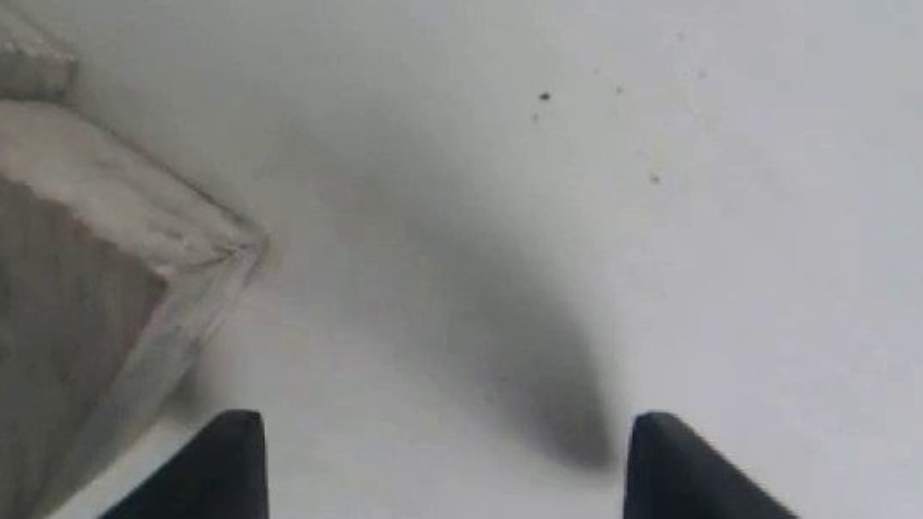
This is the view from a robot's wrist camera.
(1) Please estimate the fingertips' distance from the smallest cube at x=45, y=305. Roughly is fine. Tell me briefly.
Solution: Something like 6 cm.
